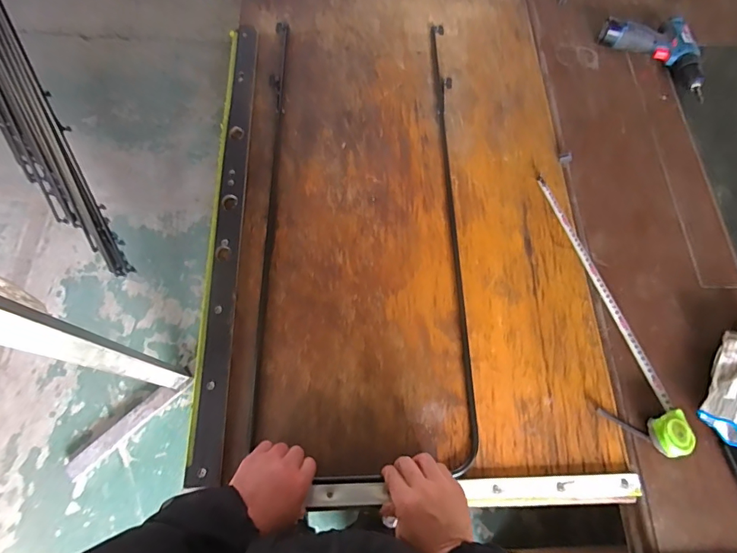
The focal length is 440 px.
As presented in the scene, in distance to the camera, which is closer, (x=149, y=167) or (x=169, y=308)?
(x=169, y=308)

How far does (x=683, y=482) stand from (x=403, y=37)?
0.954 m

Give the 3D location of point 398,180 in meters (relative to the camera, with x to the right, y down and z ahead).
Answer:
(0.056, -0.179, 0.810)

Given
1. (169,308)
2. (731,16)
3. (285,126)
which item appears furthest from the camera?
(169,308)

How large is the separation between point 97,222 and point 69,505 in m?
0.816

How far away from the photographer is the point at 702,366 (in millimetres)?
688

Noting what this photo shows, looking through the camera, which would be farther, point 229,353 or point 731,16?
point 731,16

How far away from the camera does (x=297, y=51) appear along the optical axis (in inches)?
35.90

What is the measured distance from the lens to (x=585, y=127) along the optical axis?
2.854 feet

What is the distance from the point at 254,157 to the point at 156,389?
90.4cm

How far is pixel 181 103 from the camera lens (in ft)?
5.905

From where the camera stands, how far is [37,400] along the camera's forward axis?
135.3 centimetres

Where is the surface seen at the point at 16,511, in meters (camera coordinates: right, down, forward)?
(-1.000, 0.668, 1.238)

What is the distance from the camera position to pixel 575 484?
619 mm

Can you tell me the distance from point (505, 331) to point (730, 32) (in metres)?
0.922

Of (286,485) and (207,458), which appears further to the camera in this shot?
(207,458)

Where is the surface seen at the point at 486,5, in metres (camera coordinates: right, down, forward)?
(0.267, -0.613, 0.983)

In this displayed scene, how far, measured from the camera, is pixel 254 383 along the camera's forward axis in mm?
666

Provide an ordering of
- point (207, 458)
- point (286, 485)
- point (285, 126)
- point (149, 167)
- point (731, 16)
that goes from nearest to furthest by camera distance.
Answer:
point (286, 485) < point (207, 458) < point (285, 126) < point (731, 16) < point (149, 167)

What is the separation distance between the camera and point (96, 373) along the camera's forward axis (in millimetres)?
1378

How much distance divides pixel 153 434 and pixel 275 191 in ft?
3.165

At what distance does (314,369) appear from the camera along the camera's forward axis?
0.678 metres

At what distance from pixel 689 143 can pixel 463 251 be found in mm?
531
